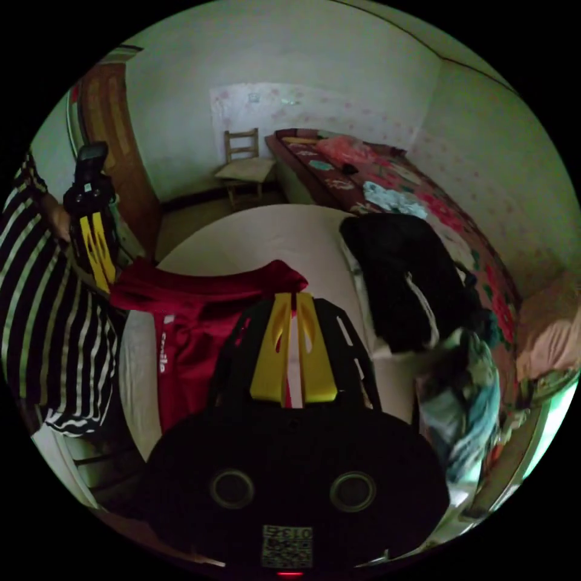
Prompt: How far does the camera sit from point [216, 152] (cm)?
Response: ~132.9 cm

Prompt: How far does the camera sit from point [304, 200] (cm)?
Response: ~114.3 cm

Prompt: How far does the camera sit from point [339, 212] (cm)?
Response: ~61.4 cm

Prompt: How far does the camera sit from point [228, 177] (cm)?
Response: ~124.0 cm

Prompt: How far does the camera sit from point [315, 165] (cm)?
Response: ~97.8 cm

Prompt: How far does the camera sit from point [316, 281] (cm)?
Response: ~46.0 cm

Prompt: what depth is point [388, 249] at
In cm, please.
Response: ~36.9 cm

